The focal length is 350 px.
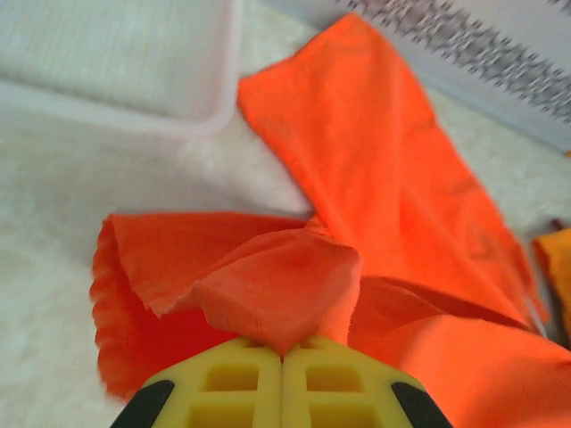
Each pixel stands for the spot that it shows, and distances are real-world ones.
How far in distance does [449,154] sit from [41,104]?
1.608 ft

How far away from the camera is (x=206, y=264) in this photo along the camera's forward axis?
0.300 m

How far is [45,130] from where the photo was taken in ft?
1.048

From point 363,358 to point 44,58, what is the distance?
0.410m

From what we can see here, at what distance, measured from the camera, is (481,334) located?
0.325 meters

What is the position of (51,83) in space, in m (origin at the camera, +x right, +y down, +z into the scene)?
(-0.221, -0.129, 0.335)

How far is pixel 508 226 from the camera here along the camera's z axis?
533 millimetres

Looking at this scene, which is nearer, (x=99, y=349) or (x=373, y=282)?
(x=99, y=349)

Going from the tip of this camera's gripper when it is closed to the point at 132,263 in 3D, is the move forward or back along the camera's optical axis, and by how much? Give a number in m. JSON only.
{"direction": "forward", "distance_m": 0.190}

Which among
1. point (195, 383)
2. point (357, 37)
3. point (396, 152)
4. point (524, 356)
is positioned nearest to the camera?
point (195, 383)

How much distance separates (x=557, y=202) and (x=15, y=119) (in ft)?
2.586

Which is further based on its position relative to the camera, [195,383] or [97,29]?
[97,29]

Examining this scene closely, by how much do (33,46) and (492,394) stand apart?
0.541 meters

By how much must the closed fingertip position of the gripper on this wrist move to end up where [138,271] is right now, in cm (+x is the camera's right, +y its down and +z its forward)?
(-11.4, 0.9, 18.7)

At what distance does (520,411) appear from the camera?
30.2cm

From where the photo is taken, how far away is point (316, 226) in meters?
0.380

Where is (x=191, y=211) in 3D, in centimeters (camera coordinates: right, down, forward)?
(-8.6, -0.5, 34.4)

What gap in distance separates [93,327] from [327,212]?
0.246 meters

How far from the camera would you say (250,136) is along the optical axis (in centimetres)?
40.7

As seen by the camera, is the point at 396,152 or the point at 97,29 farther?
the point at 396,152

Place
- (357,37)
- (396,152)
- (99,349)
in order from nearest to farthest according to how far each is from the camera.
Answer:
(99,349) → (396,152) → (357,37)

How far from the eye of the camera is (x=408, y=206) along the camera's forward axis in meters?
0.435

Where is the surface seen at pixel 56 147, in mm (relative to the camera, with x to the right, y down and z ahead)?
(-204, -63, 317)

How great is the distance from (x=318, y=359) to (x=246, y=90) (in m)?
0.393

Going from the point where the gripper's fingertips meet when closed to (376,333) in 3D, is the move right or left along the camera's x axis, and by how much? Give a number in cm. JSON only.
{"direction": "right", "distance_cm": 8.7}

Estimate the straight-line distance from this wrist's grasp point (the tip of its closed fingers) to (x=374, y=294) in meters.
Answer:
0.283

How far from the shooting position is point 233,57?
0.975 ft
